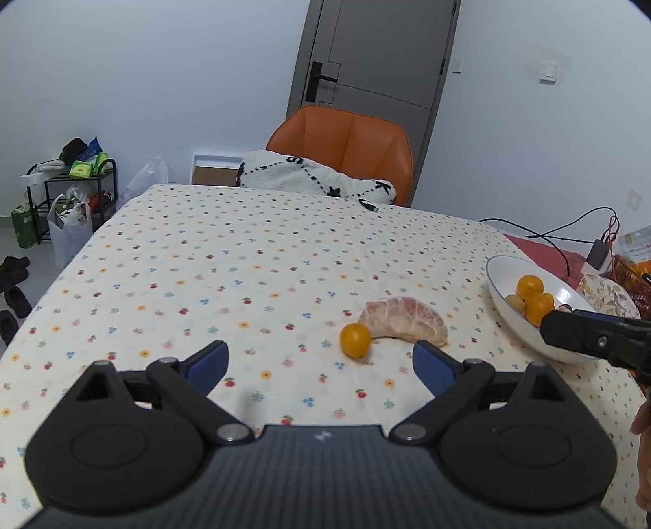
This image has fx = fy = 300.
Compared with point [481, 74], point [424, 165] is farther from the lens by 0.608 meters.
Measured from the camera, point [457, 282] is 0.367 meters away.
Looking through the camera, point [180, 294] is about 0.250 meters away.
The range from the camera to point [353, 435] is 0.059 meters.
